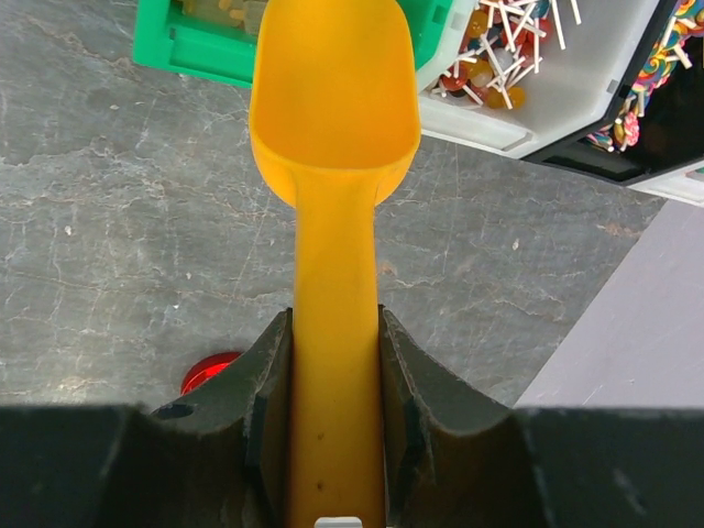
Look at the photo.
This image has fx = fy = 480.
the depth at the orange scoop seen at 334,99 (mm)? 157 millimetres.
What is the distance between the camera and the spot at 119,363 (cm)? 31.3 centimetres.
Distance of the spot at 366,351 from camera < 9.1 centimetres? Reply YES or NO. NO.
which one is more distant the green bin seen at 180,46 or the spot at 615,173 The spot at 615,173.
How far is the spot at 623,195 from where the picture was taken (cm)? 43.3 centimetres.
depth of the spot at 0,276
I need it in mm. 258 millimetres.
